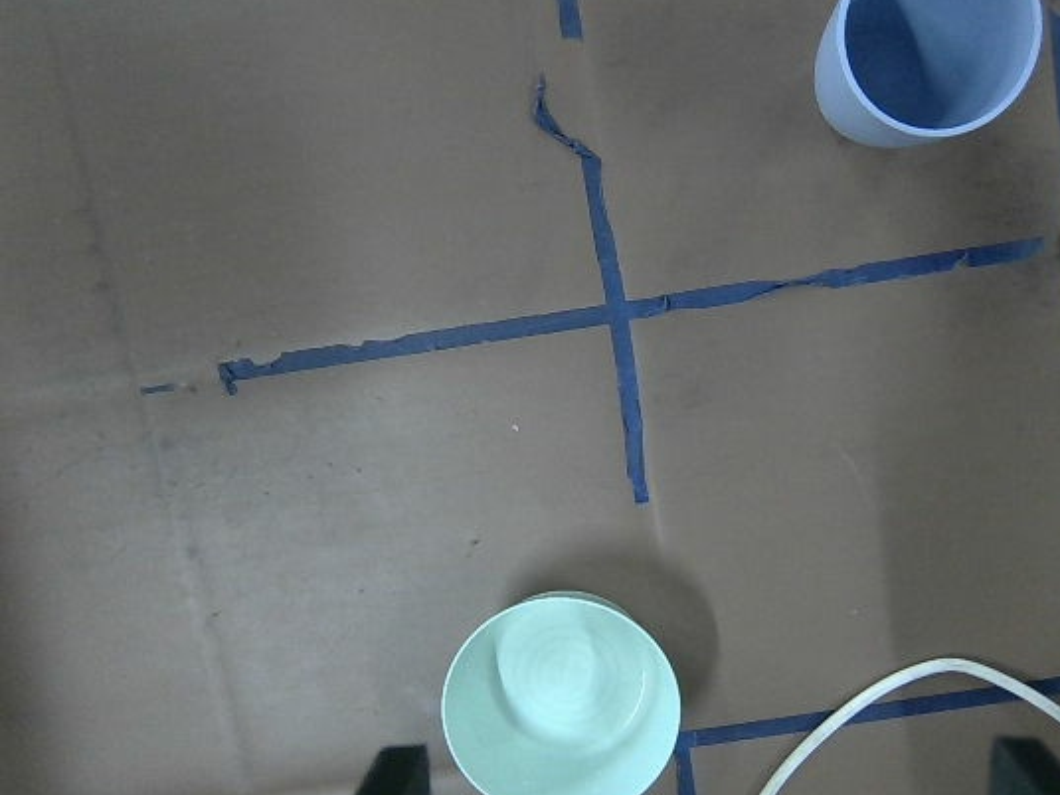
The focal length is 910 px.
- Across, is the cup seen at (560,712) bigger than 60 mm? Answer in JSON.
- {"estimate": true}
